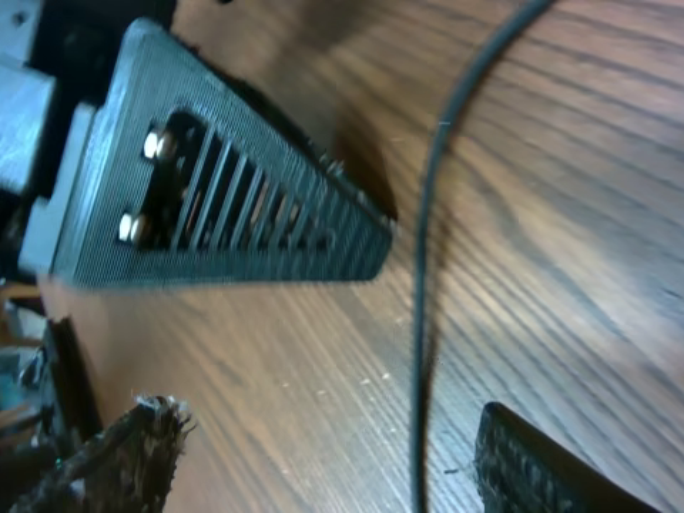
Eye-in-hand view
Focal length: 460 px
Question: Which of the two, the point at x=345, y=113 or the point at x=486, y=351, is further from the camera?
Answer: The point at x=345, y=113 sits farther back.

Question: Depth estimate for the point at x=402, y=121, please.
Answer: 16.6 cm.

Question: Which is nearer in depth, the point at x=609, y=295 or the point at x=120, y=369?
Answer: That would be the point at x=609, y=295.

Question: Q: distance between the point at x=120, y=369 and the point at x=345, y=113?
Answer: Just about 29.5 cm.

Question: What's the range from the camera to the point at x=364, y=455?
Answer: It's about 18.2 cm away.

